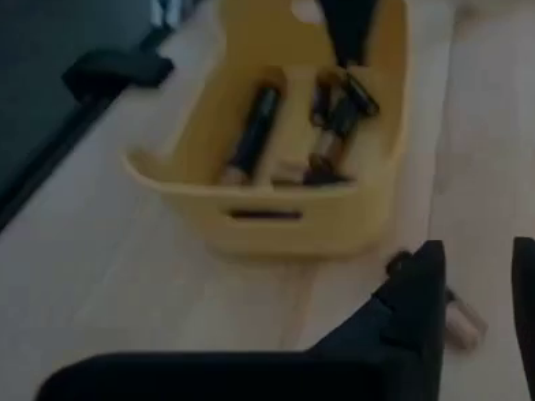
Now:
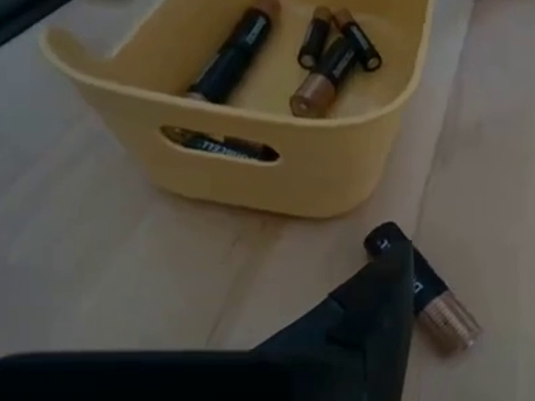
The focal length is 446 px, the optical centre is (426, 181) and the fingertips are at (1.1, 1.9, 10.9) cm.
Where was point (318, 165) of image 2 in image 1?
[340, 217]
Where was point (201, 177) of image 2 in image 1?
[250, 240]
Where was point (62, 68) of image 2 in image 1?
[143, 181]
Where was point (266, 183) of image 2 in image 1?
[301, 237]
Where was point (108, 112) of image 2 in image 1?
[180, 206]
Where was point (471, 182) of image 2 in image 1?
[466, 201]
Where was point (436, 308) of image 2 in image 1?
[450, 313]
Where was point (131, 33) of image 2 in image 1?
[178, 133]
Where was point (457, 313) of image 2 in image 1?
[468, 314]
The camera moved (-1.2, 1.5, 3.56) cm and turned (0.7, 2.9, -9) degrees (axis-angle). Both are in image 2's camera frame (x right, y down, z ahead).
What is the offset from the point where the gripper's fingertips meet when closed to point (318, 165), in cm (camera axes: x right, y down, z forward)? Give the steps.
Same point in image 1: (340, 217)
Lens distortion: small
Without the rotation = (340, 217) rotated by (-0.7, -2.9, 9) degrees = (311, 207)
Parallax in y = 207 - 165 = 42 px
Pixels from centre = 207 - 181 = 26 px
Depth = (focal length · move down - pixels from centre · move ahead) / parallax = (446 · 1.5 - 26 · 3.56) / 42 = (669 - 92.56) / 42 = 576.44 / 42 = 13.7 cm
Right of the camera = (x - centre x) · depth / focal length = (318 - 426) · 13.7 / 446 = -3.3 cm
Down from the camera = (y - centre y) · depth / focal length = (165 - 181) · 13.7 / 446 = -0.5 cm
Offset = (right, down, depth) - fingertips = (-3.3, -0.5, 13.7) - (1.1, 1.9, 10.9) = (-4.4, -2.4, 2.8) cm
Between the fingers? no
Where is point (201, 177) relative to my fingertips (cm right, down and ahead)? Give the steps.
Same point in image 1: (250, 240)
Lens distortion: small
Without the rotation = (250, 240) rotated by (-0.7, -2.9, 9) degrees = (215, 216)
Parallax in y = 216 - 177 = 39 px
Pixels from centre = 216 - 181 = 35 px
Depth = (focal length · move down - pixels from centre · move ahead) / parallax = (446 · 1.5 - 35 · 3.56) / 39 = (669 - 124.6) / 39 = 544.4 / 39 = 14.0 cm
Right of the camera = (x - centre x) · depth / focal length = (201 - 426) · 14.0 / 446 = -7.1 cm
Down from the camera = (y - centre y) · depth / focal length = (177 - 181) · 14.0 / 446 = -0.1 cm
Offset = (right, down, depth) - fingertips = (-7.1, -0.1, 14.0) - (1.1, 1.9, 10.9) = (-8.2, -2.0, 3.1) cm
Between the fingers? no
